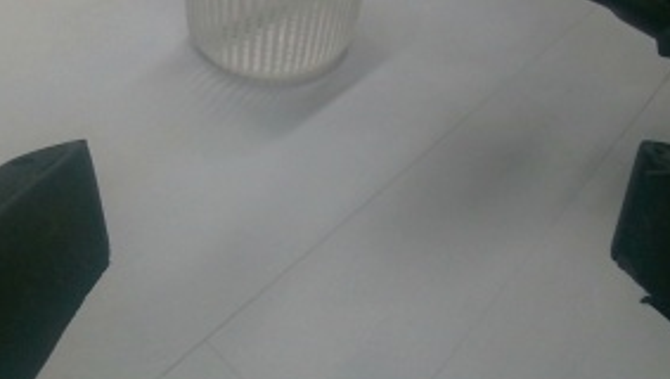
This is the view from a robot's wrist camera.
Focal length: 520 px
Could you estimate how far the point at column 424, row 238 is from the camera?
[A] 17 centimeters [B] 31 centimeters
Answer: [B] 31 centimeters
Find the depth of the point at column 406, row 65.
[A] 20 centimeters [B] 10 centimeters [C] 82 centimeters [D] 40 centimeters
Answer: [D] 40 centimeters
between the point at column 353, row 290 and the point at column 256, row 81 which is further from camera
[A] the point at column 256, row 81 [B] the point at column 353, row 290
Answer: [A] the point at column 256, row 81
Could you work out the distance between the point at column 353, row 290 and the point at column 406, row 65?
[A] 35 centimeters [B] 108 centimeters [C] 61 centimeters [D] 20 centimeters
Answer: [D] 20 centimeters
does the point at column 495, row 335 sit closer to the lens than the point at column 640, row 124 does
[A] Yes [B] No
Answer: [A] Yes
The point at column 195, row 95 to the point at column 640, row 124, how far?
[A] 19 centimeters [B] 5 centimeters [C] 34 centimeters [D] 10 centimeters
Answer: [C] 34 centimeters
I'd like the distance from the camera to the point at column 195, row 95.
[A] 19 centimeters [B] 34 centimeters
Answer: [B] 34 centimeters
